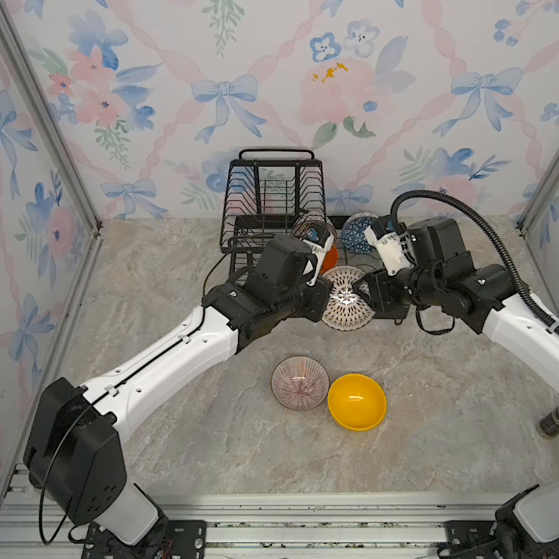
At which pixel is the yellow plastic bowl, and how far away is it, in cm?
(358, 401), 87.8 cm
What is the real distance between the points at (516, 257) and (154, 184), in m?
0.95
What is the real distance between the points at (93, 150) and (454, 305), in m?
0.91
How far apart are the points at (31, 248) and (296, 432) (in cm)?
68.3
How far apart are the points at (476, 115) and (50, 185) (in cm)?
100.1
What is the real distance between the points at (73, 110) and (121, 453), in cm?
83.7
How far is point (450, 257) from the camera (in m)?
0.61
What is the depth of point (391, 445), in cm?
86.1
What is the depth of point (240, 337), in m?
0.56
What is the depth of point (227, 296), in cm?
57.9
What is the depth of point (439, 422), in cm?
89.2
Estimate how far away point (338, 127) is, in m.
1.05
